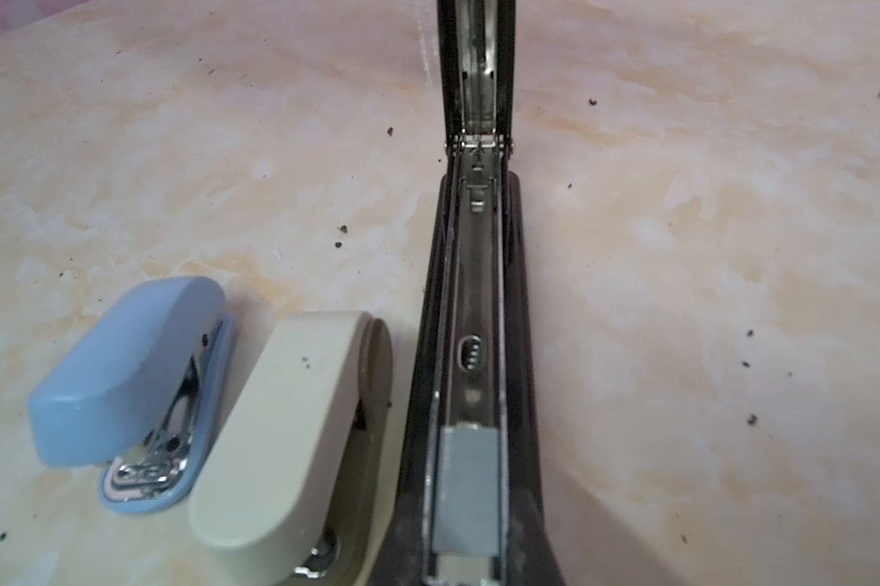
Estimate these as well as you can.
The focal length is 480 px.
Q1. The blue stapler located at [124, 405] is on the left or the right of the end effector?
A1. left

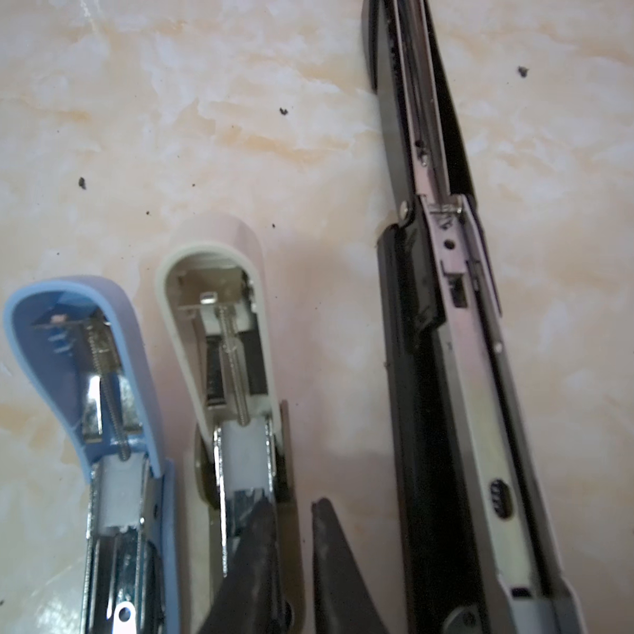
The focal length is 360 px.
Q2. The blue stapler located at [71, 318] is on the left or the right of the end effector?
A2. left

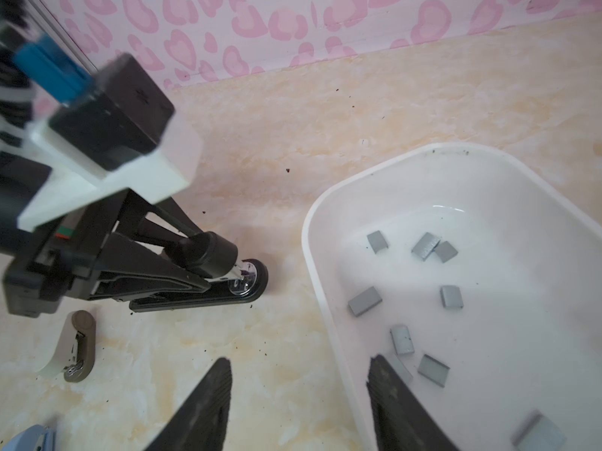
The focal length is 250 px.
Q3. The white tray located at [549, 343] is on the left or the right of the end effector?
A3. right

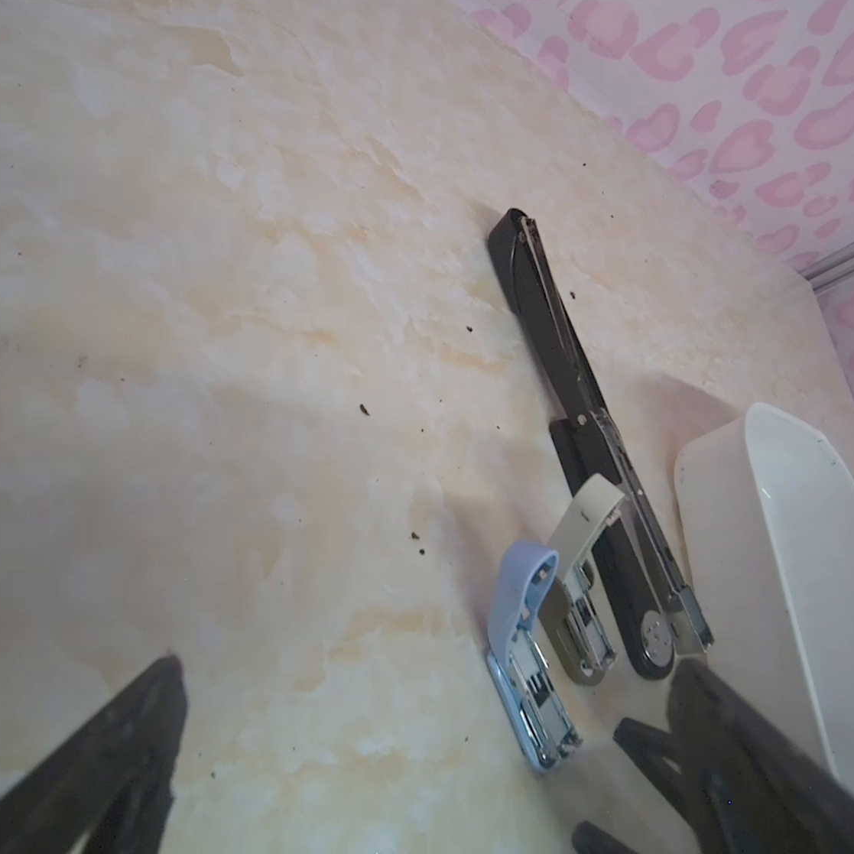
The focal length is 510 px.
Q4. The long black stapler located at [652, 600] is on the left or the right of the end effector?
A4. right

